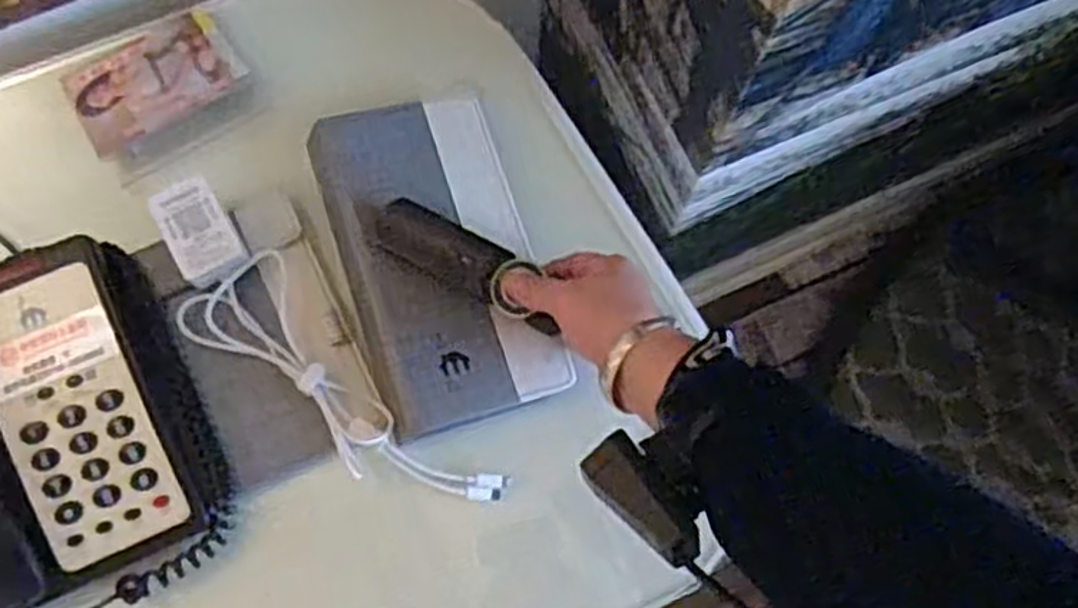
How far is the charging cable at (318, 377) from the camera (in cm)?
62.8
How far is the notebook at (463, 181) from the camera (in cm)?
64.0
